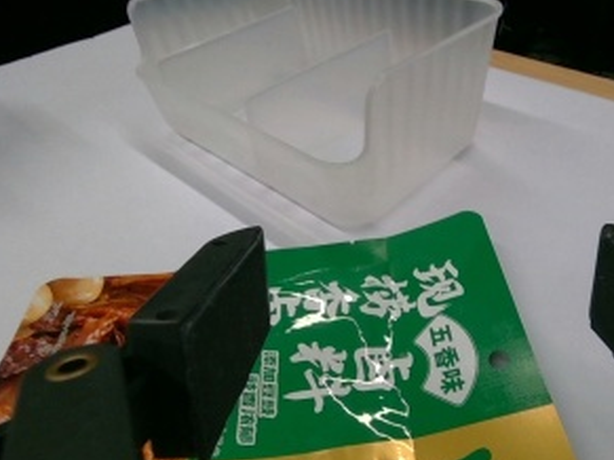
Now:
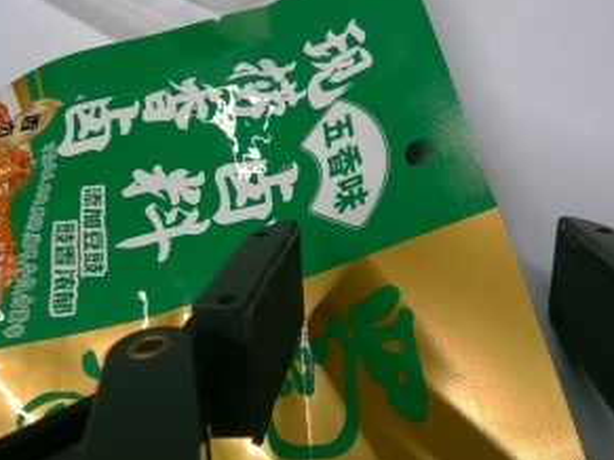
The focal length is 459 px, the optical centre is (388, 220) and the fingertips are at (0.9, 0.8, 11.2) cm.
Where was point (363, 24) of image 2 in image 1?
[456, 264]
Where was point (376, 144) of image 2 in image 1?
[468, 349]
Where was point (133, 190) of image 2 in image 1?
[298, 358]
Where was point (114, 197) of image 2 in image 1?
[284, 361]
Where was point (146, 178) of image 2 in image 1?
[306, 350]
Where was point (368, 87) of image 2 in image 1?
[461, 308]
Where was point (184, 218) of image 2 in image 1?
[332, 382]
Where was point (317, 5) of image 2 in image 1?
[422, 244]
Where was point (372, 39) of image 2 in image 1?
[463, 276]
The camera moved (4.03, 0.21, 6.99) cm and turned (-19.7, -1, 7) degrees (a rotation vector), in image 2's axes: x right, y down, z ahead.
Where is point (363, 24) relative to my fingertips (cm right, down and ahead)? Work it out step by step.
In image 1: (456, 264)
Lens distortion: small
Without the rotation = (456, 264) rotated by (19.7, 1, -7) degrees = (462, 94)
Shift in x = 462 - 363 = 99 px
Pixels from centre = 462 - 388 = 74 px
Depth = (focal length * move right - pixels from centre * move ahead) / shift = (459 * 4.03 - 74 * 6.99) / 99 = (1849.77 - 517.26) / 99 = 1332.51 / 99 = 13.5 cm
Right of the camera = (x - centre x) * depth / focal length = (363 - 388) * 13.5 / 459 = -0.7 cm
Down from the camera = (y - centre y) * depth / focal length = (24 - 220) * 13.5 / 459 = -5.8 cm
From the fingertips = (right, down, depth) - fingertips = (-0.7, -5.8, 13.5) - (0.9, 0.8, 11.2) = (-1.6, -6.6, 2.3) cm
Would the fingertips close on that exact spot? no
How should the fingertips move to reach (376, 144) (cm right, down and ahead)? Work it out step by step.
In image 1: (468, 349)
Lens distortion: small
Without the rotation = (468, 349) rotated by (19.7, 1, -7) degrees = (479, 178)
Shift in x = 479 - 376 = 103 px
Pixels from centre = 479 - 388 = 91 px
Depth = (focal length * move right - pixels from centre * move ahead) / shift = (459 * 4.03 - 91 * 6.99) / 103 = (1849.77 - 636.09) / 103 = 1213.68 / 103 = 11.8 cm
Right of the camera = (x - centre x) * depth / focal length = (376 - 388) * 11.8 / 459 = -0.3 cm
Down from the camera = (y - centre y) * depth / focal length = (144 - 220) * 11.8 / 459 = -2.0 cm
From the fingertips = (right, down, depth) - fingertips = (-0.3, -2.0, 11.8) - (0.9, 0.8, 11.2) = (-1.2, -2.8, 0.6) cm
Would the fingertips close on that exact spot? no
